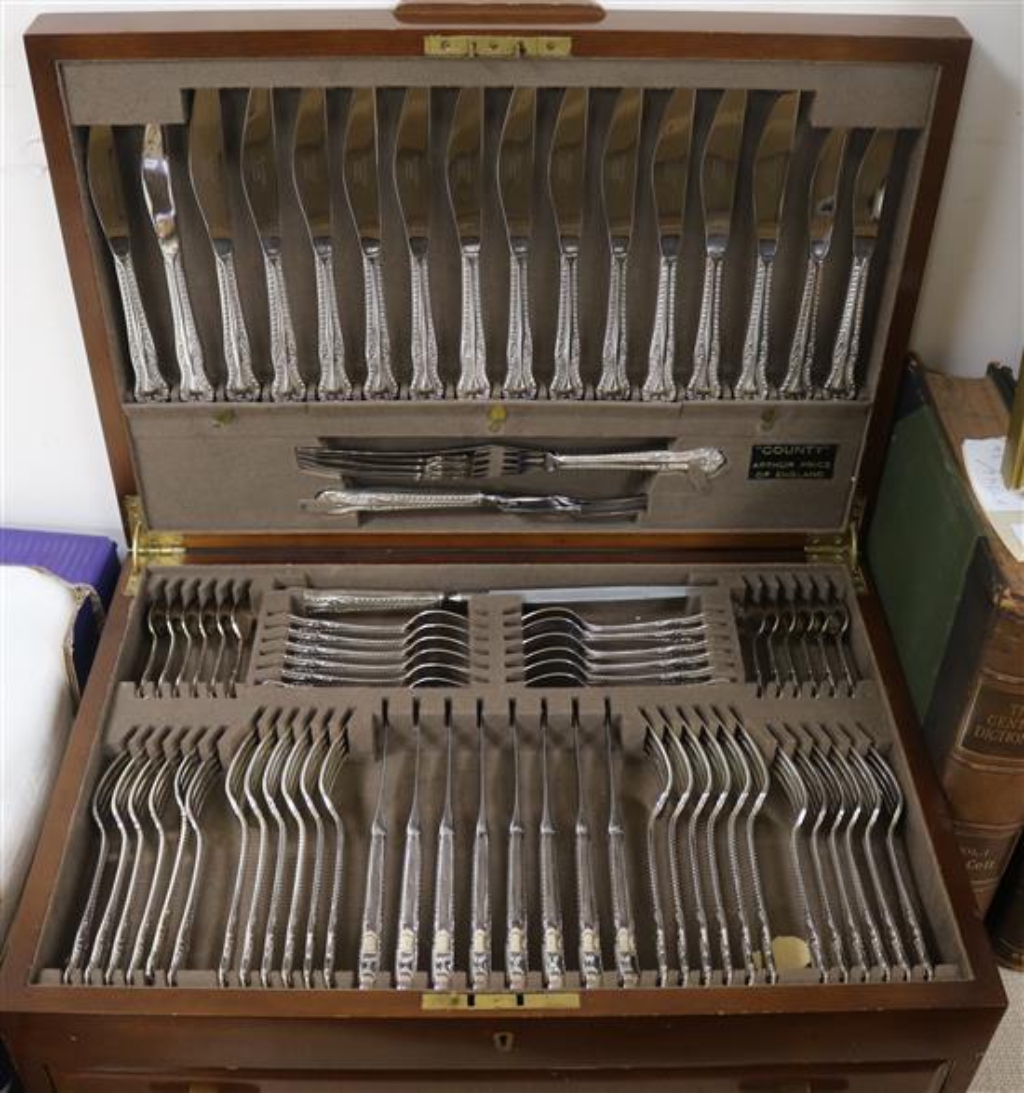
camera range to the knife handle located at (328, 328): 1.4 m
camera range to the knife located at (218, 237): 1.4 m
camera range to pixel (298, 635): 1.5 m
